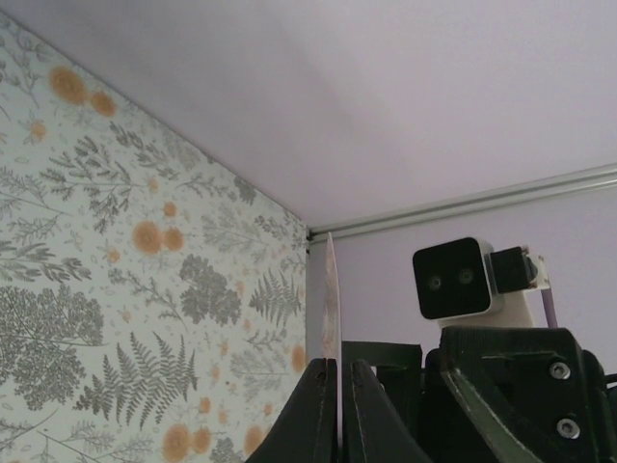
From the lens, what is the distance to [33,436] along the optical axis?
1.185 ft

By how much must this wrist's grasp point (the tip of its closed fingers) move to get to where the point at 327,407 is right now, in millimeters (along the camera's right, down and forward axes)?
(-4, -4, -23)

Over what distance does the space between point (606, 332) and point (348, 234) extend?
486 mm

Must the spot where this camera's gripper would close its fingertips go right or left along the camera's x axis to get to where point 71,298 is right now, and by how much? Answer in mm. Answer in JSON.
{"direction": "left", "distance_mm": 234}

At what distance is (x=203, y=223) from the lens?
0.593 m

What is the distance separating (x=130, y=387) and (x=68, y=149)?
255mm

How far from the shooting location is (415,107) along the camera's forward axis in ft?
1.703

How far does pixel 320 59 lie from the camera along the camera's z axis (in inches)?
17.56

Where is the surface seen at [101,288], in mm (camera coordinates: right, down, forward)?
(-212, 59, 440)

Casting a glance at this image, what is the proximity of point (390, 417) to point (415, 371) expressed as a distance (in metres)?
0.140

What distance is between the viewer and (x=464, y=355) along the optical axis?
0.127 metres

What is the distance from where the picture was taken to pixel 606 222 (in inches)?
25.80

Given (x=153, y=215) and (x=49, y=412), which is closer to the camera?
(x=49, y=412)

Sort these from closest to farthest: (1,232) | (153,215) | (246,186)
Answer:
(1,232) → (153,215) → (246,186)

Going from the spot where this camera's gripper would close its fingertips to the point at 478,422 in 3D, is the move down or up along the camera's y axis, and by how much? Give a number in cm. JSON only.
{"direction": "down", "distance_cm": 2.5}

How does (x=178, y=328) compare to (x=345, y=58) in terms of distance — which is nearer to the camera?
(x=345, y=58)

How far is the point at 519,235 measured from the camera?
0.718m

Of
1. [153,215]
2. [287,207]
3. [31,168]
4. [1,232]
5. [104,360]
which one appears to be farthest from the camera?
[287,207]

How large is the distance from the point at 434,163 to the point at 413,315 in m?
0.291

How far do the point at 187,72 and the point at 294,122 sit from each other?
5.76 inches

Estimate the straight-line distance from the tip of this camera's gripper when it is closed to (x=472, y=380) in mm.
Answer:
53

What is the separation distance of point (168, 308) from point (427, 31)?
16.61 inches

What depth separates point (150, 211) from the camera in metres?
0.515

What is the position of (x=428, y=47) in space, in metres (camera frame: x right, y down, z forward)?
(0.126, -0.193, 0.429)

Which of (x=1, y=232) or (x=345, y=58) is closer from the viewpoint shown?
(x=1, y=232)

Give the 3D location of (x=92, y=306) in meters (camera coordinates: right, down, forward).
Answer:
(-0.216, 0.075, 0.428)

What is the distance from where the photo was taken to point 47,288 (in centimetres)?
39.4
